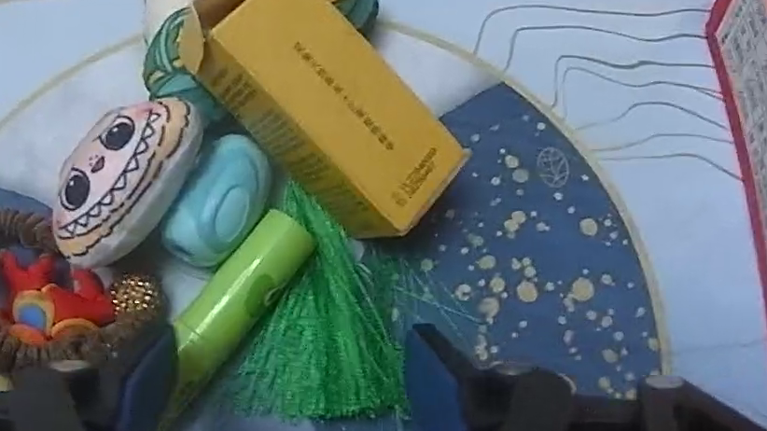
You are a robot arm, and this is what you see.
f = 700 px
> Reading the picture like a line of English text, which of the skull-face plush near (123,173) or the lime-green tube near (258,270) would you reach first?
the skull-face plush
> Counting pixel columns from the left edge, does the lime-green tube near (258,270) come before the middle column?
yes
